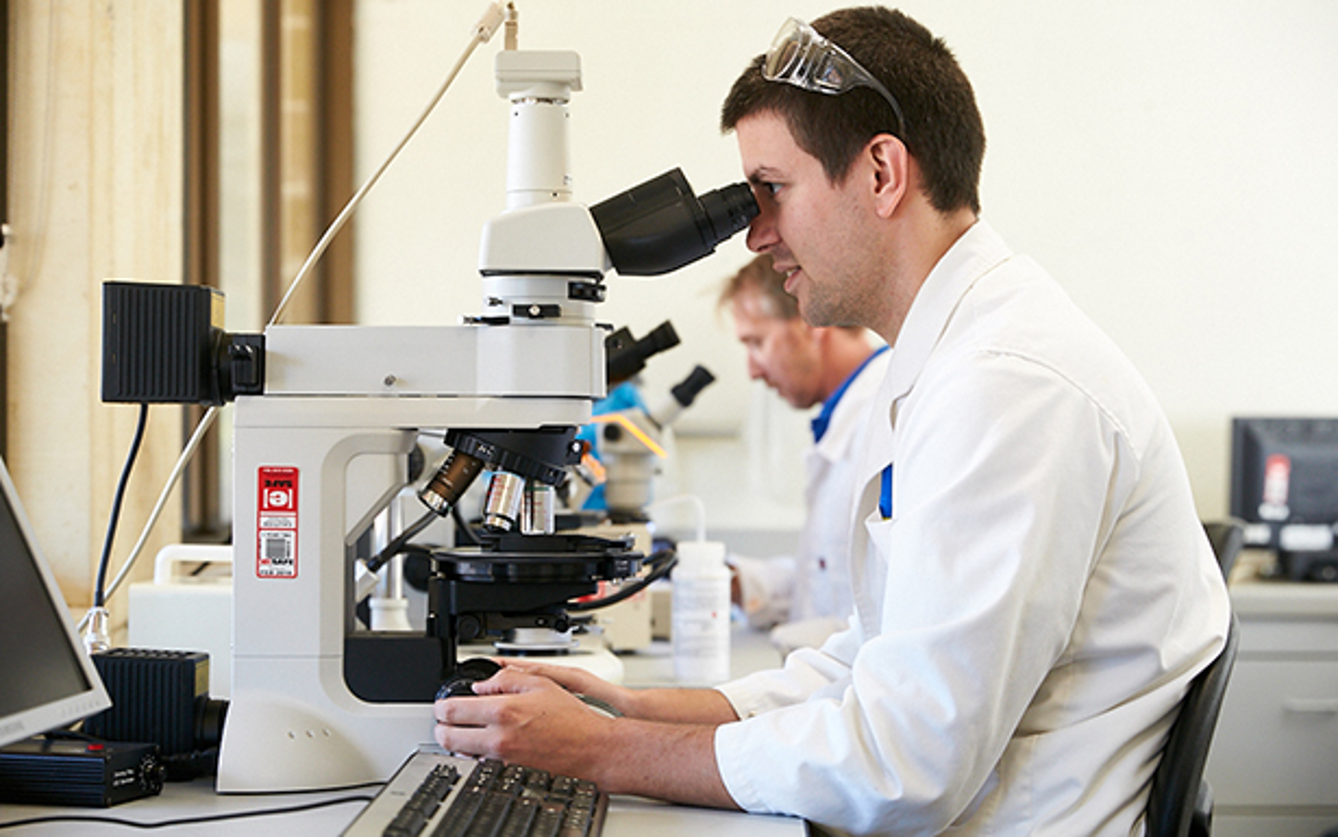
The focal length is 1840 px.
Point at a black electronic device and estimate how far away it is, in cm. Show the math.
Location: (175, 346)
Edge pixels: (103, 325), (264, 375)
Size in the image = √((264 - 103)² + (375 - 325)²) = 169 px
True size ≈ 13.0 cm
Depth = focal length × true size / size in the image = 1840 × 13.0 / 169 = 141.5 cm
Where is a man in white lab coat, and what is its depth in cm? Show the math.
Location: (829, 459)
Edge pixels: (764, 255), (812, 642)
Size in the image = √((812 - 764)² + (642 - 255)²) = 390 px
True size ≈ 56.2 cm
Depth = focal length × true size / size in the image = 1840 × 56.2 / 390 = 265.1 cm
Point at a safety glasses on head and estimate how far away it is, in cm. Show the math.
Location: (819, 66)
Edge pixels: (773, 42), (903, 118)
Size in the image = √((903 - 773)² + (118 - 42)²) = 151 px
True size ≈ 12.2 cm
Depth = focal length × true size / size in the image = 1840 × 12.2 / 151 = 148.7 cm
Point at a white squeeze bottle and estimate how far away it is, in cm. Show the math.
Location: (701, 614)
Edge pixels: (701, 542), (701, 683)
Size in the image = 683 - 542 = 141 px
True size ≈ 15.4 cm
Depth = focal length × true size / size in the image = 1840 × 15.4 / 141 = 201.0 cm
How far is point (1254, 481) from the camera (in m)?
3.17
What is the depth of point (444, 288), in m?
3.35
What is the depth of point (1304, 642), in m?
2.96
